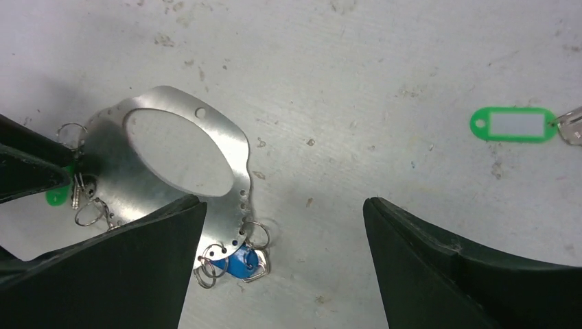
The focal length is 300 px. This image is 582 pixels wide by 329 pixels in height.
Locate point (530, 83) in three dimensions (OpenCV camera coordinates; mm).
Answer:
(158, -53, 192)

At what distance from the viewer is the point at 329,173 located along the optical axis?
0.21 meters

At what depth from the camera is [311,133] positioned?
0.22 meters

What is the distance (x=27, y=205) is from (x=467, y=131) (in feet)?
1.19

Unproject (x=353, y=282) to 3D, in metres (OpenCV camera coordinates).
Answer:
(0.043, 0.079, 0.199)

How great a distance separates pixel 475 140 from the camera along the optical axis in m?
0.19

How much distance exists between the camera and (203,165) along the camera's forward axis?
0.23 m

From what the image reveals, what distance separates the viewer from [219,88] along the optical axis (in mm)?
238

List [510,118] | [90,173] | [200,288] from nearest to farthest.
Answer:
[510,118], [200,288], [90,173]

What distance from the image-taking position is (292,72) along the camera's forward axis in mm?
227

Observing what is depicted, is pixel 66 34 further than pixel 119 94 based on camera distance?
Yes

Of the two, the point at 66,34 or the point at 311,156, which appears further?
the point at 66,34

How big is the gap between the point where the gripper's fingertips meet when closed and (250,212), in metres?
0.08

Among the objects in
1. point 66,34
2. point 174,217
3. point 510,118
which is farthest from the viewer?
point 66,34

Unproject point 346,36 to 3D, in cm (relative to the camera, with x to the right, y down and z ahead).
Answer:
(4.3, -9.5, 22.2)

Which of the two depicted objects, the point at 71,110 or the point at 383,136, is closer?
the point at 383,136

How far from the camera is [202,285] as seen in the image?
221mm

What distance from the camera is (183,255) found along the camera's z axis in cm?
11.9

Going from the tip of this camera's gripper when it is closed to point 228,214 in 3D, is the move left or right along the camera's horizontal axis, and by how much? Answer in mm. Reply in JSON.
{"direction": "left", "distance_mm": 42}

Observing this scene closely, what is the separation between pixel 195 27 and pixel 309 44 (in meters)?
0.10

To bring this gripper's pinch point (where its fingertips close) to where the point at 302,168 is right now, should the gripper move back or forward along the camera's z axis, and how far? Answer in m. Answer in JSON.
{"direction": "forward", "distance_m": 0.066}

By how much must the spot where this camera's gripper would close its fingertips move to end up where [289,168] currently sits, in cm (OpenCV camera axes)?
(0.3, -1.5, 6.8)

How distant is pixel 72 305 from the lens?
0.192 feet

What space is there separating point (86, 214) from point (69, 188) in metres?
0.03

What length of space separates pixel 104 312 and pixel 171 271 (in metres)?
0.04

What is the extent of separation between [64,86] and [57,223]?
0.12m

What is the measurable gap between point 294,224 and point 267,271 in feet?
0.13
